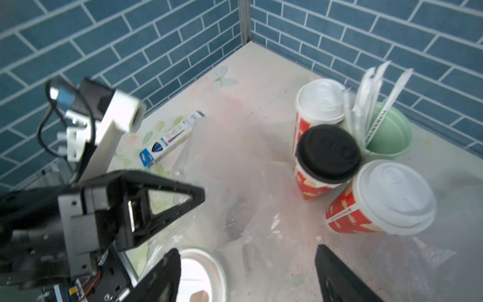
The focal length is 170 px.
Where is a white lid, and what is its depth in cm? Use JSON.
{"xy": [395, 195], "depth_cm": 21.4}
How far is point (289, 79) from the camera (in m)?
0.575
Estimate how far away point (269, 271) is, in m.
0.334
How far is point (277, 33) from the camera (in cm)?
62.9
